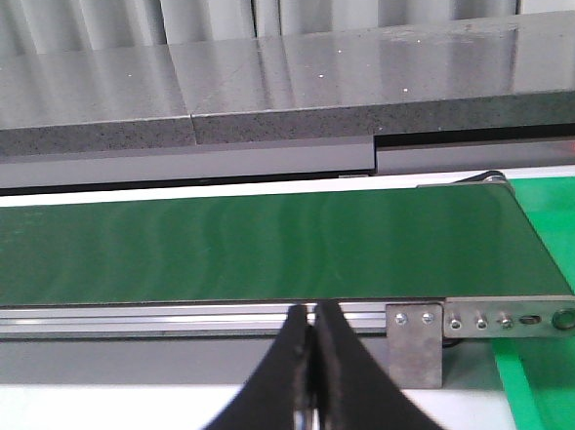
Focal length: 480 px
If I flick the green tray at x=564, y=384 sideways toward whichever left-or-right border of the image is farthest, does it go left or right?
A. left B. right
A
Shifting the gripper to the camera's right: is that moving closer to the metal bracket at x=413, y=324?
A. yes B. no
A
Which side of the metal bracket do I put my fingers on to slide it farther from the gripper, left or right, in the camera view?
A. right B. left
B
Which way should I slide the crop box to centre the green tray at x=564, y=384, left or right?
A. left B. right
B
